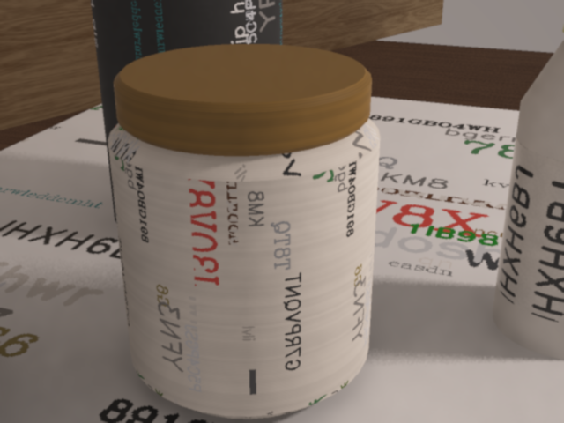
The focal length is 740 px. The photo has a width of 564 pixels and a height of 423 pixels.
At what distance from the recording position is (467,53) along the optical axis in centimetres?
428.9

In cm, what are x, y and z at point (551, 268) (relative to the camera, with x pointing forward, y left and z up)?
(25.4, -9.3, -2.0)

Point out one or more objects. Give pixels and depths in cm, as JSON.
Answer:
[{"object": "jar", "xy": [246, 224], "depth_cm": 20.1}]

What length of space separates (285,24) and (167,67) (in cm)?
392.6

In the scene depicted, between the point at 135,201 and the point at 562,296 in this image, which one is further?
the point at 562,296

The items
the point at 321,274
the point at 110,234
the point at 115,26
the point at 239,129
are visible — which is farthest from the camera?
the point at 110,234

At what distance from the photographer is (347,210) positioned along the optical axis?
21.4 cm

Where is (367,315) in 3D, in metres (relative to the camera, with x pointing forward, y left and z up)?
(0.246, -0.028, -0.035)

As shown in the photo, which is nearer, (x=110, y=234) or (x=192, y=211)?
(x=192, y=211)

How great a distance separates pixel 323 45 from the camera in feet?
14.126

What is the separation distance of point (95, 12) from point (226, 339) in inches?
6.98

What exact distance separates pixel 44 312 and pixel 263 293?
124mm

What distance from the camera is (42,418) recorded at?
237mm

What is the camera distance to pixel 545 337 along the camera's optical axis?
26.5cm

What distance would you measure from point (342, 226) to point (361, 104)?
36 mm

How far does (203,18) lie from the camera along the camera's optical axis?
0.305 metres

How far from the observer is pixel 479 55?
4.225 meters

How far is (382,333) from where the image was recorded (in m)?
0.281
